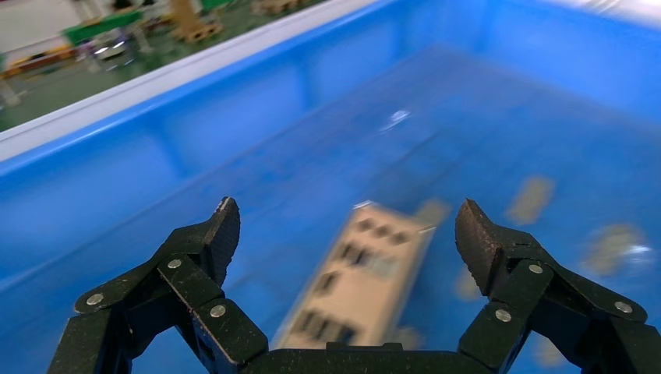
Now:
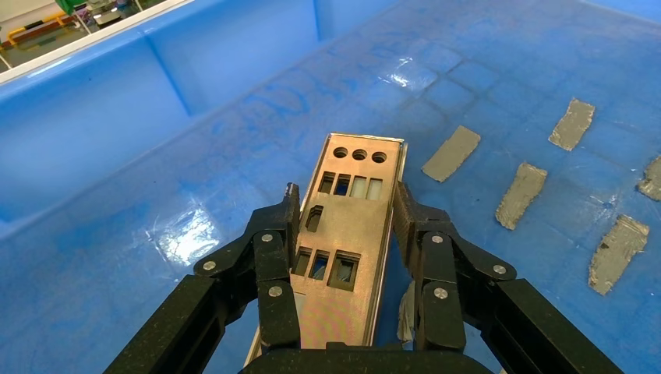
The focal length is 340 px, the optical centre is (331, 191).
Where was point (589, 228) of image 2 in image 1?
hidden
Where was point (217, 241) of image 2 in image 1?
hidden
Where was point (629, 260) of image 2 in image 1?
hidden
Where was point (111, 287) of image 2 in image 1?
hidden
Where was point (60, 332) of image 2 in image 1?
out of view
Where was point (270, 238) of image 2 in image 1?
on the gripper
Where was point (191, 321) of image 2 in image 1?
on the gripper
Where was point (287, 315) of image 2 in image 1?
on the gripper
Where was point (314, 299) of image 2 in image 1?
hidden
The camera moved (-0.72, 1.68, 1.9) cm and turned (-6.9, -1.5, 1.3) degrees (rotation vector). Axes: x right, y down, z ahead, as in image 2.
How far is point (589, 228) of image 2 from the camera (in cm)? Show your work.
Match in image 1: hidden, so can't triangulate
Depth by eye ≈ 18.5 cm
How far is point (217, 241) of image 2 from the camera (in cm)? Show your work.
Match in image 1: hidden, so can't triangulate
Depth by eye ≈ 20.4 cm
